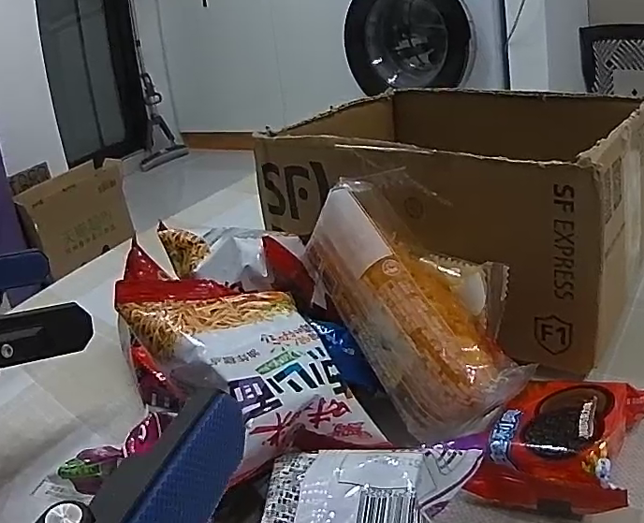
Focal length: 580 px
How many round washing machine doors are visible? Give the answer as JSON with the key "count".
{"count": 1}
Estimate depth: the red cookie pack at column 566, row 431.
201 millimetres
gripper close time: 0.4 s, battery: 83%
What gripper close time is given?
0.4 s
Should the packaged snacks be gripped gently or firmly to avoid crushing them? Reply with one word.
Gently
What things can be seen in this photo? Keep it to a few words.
Snack packets, cardboard boxes, a washing machine, a floor cleaner and gripper parts
